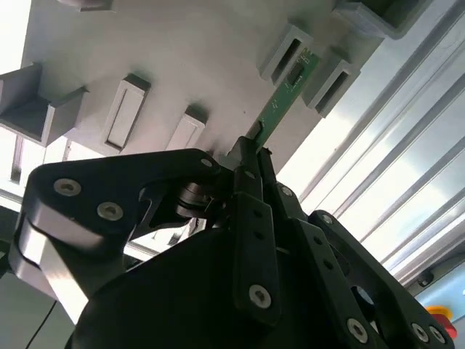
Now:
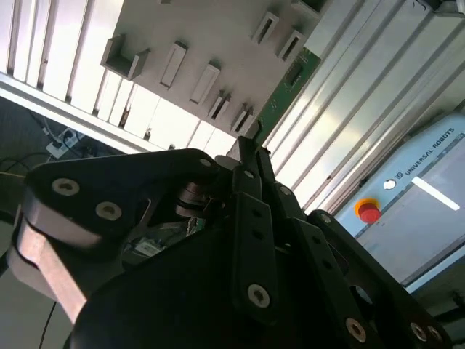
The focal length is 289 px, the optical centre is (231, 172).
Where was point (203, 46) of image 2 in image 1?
[176, 83]
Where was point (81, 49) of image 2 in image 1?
out of view
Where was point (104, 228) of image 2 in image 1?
on the gripper
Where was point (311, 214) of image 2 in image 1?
on the gripper
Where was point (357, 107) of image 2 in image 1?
[425, 175]
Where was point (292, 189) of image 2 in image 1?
hidden
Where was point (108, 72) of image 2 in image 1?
hidden
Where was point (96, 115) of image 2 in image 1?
[17, 182]
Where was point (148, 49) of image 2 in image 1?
[83, 88]
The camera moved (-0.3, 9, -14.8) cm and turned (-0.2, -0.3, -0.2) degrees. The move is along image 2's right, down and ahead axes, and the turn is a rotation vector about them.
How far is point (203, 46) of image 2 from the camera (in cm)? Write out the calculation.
Same point in image 1: (176, 83)
Lens distortion: small
Without the rotation = (176, 83) rotated by (0.2, 0.3, 0.2) degrees = (178, 82)
Shift in y = 82 − 46 = 36 px
Pixels from centre = 82 − 172 = -90 px
Depth = (focal length × move down − pixels from centre × move ahead) / shift = (289 × 9 − (-90) × (-14.8)) / 36 = (2601 − 1332) / 36 = 1269 / 36 = 35.2 cm
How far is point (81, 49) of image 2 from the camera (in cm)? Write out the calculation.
Same point in image 1: out of view, so can't triangulate
Depth by eye ≈ 36.8 cm
